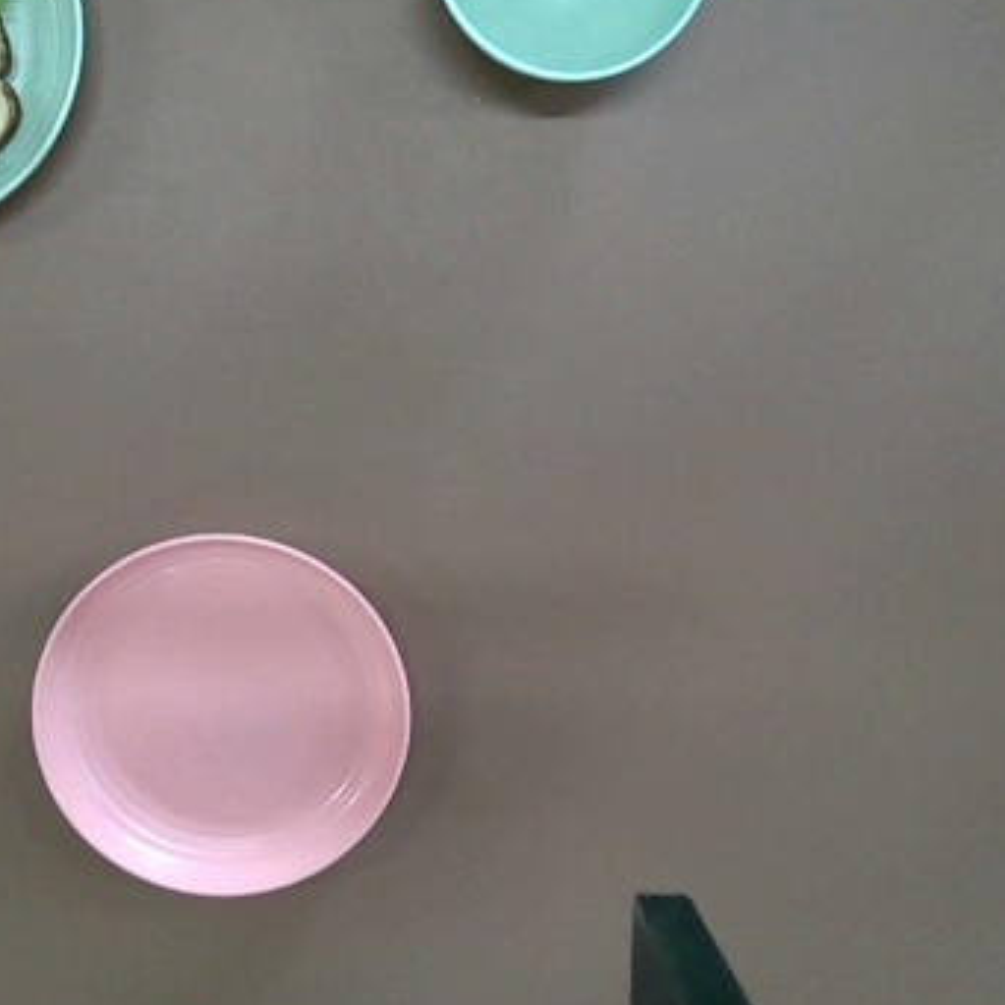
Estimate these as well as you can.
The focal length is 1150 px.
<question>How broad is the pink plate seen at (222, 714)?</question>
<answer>200 mm</answer>
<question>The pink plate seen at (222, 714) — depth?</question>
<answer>623 mm</answer>
